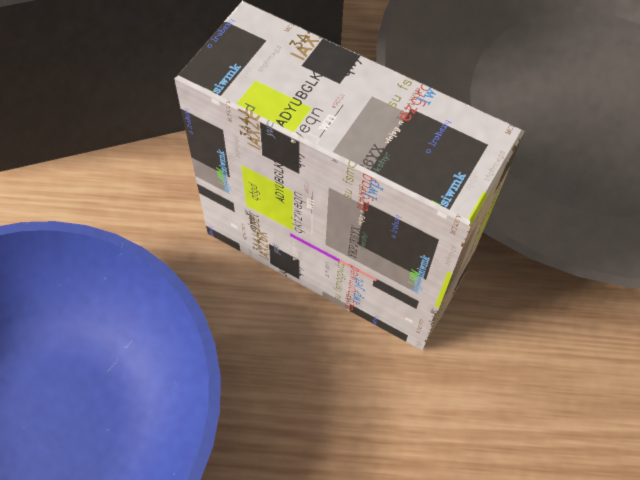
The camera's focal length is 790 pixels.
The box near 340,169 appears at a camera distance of 18 cm.
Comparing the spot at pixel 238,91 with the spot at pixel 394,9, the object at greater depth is the spot at pixel 394,9.
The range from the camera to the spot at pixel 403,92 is 19 cm.
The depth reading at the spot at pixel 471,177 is 17 cm.
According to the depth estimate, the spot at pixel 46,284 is 23 cm from the camera.
